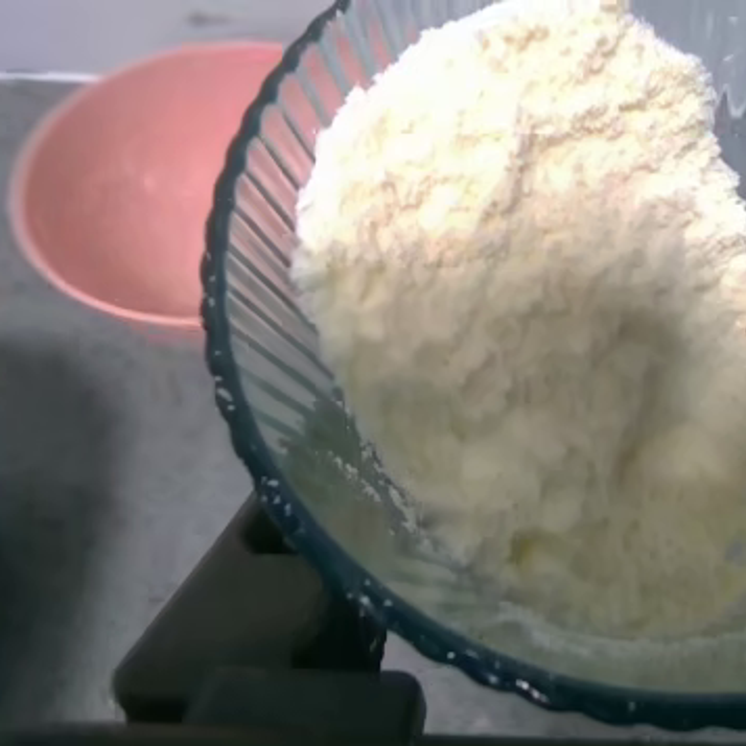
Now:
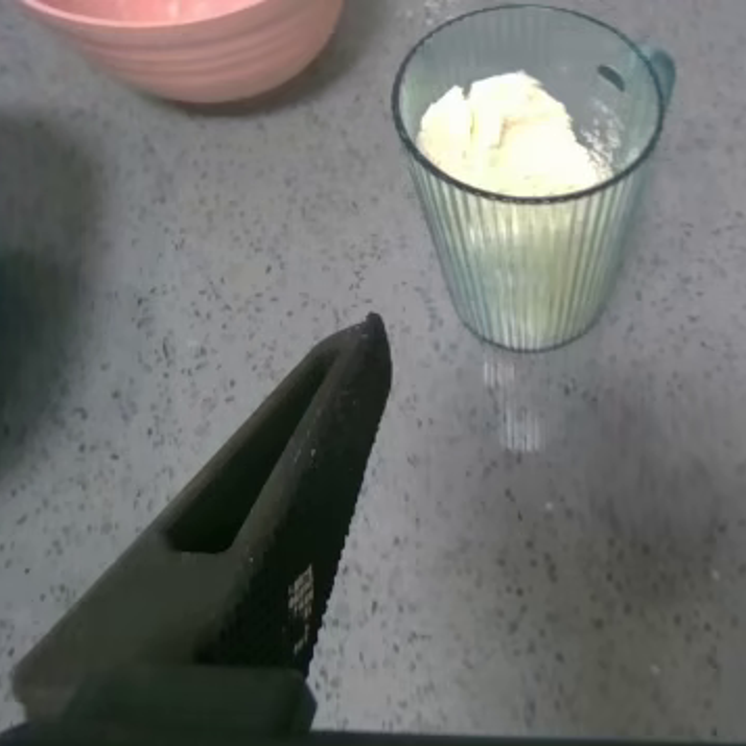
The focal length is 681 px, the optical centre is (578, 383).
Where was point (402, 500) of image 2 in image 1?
out of view
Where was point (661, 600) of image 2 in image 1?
out of view
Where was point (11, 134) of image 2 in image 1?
[23, 371]
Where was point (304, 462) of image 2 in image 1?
on the gripper
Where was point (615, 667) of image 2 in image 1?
out of view
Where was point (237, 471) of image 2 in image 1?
on the gripper
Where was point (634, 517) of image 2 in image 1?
out of view
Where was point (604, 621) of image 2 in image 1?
out of view
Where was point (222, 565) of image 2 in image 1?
on the gripper
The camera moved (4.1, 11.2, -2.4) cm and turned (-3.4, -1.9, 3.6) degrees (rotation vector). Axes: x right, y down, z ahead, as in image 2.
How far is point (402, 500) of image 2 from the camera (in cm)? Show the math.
Match in image 1: out of view, so can't triangulate
Estimated depth ≈ 26.1 cm
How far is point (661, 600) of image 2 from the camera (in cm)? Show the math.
Match in image 1: out of view, so can't triangulate
Estimated depth ≈ 25.2 cm
